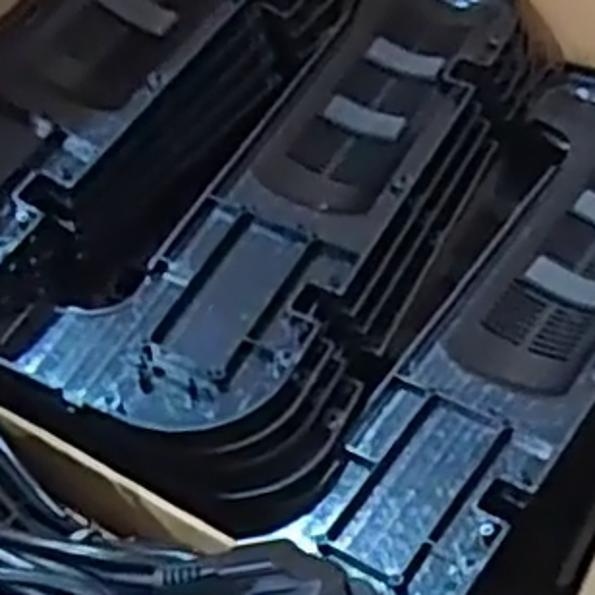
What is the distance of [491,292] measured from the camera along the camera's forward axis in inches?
29.38

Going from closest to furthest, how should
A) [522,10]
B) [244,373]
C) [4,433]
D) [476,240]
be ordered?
[4,433]
[244,373]
[476,240]
[522,10]

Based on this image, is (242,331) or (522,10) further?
(522,10)

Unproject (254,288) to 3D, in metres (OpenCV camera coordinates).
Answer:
(-0.027, -0.005, 0.690)

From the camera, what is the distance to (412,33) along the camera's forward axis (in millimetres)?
857

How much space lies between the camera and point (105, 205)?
0.72m

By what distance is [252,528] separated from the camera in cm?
61.6

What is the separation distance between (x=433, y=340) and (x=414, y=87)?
0.20 m

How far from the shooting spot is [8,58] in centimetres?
76.1

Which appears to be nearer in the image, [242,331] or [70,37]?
[242,331]

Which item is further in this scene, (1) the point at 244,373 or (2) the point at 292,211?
(2) the point at 292,211

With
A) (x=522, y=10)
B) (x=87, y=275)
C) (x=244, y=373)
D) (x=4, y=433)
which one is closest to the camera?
(x=4, y=433)

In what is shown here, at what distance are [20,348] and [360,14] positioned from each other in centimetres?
37.4

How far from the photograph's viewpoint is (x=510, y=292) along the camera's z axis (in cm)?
74.5

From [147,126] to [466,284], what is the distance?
23.2 centimetres

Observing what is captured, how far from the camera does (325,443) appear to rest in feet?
2.17

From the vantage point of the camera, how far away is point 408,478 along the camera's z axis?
64.8 centimetres

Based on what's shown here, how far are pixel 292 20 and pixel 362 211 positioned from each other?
0.17m

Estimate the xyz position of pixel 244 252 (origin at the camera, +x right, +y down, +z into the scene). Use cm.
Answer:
(-3.3, -2.8, 71.0)

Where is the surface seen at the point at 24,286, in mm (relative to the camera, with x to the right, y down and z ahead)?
(-169, -6, 697)

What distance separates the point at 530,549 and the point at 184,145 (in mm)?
346

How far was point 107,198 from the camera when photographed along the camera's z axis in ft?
2.36

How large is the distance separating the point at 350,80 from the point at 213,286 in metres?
0.22
